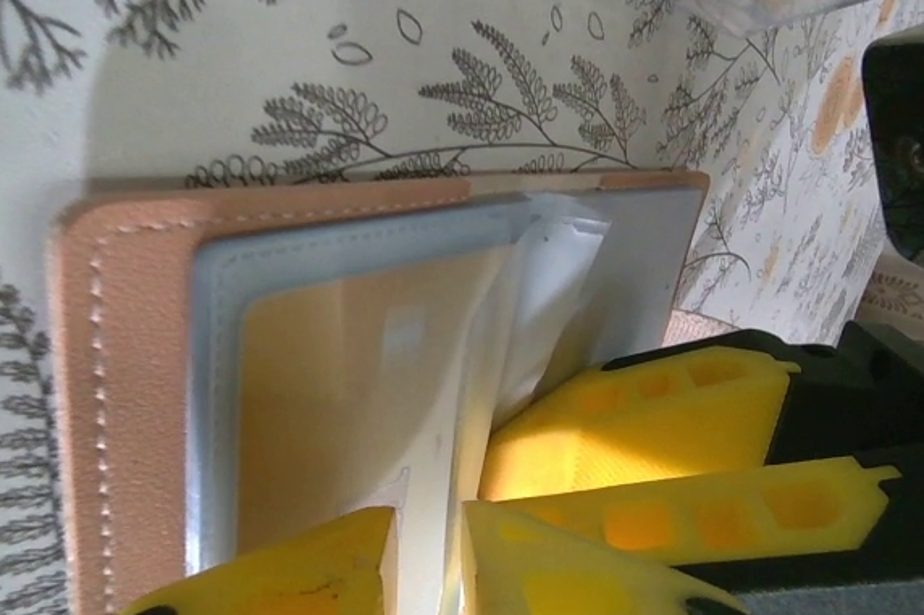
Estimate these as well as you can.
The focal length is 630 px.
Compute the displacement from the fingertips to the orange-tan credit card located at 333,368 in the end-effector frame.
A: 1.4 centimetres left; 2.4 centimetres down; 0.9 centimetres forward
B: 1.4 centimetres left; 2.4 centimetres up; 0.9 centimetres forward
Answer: B
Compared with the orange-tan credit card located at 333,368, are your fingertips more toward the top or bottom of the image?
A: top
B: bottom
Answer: B
